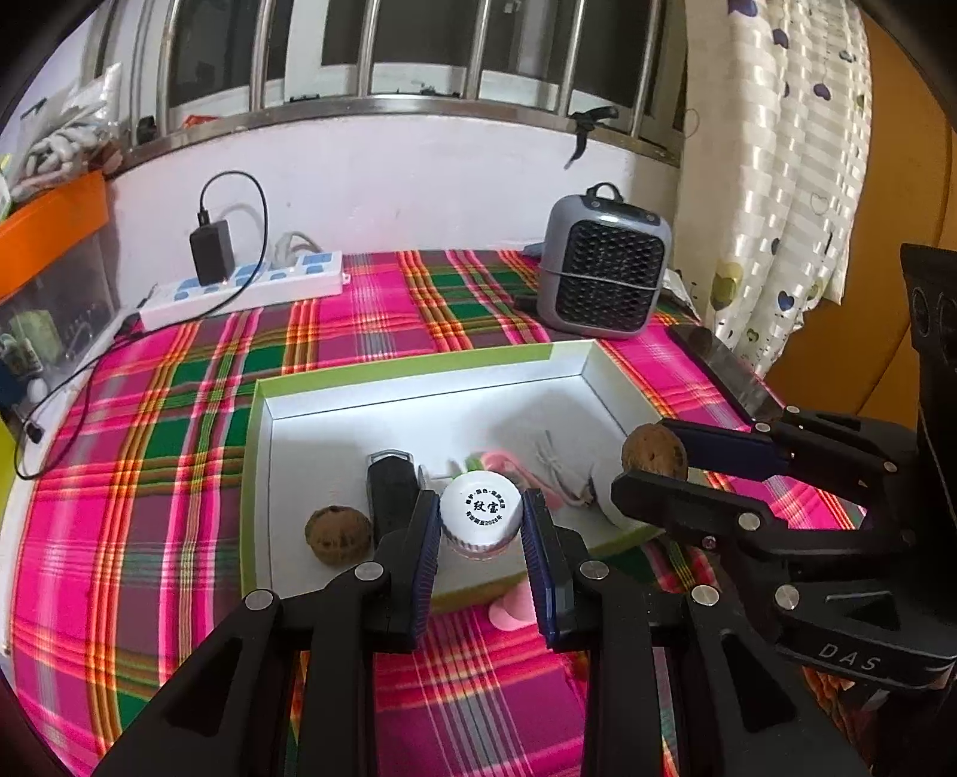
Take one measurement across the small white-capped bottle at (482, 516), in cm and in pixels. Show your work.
Real size ≈ 2.9 cm
Edges: (476, 470), (488, 557)
Size in pixels = √((488 - 476)² + (557 - 470)²) = 88 px
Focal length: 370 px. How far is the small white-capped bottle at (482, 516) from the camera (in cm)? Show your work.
Depth = focal length × real size / size in pixels = 370 × 2.9 / 88 = 12.2 cm
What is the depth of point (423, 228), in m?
0.461
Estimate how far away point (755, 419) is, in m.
0.275
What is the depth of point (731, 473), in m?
0.119
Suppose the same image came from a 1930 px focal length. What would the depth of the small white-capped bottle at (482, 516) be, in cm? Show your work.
Depth = focal length × real size / size in pixels = 1930 × 2.9 / 88 = 63.6 cm
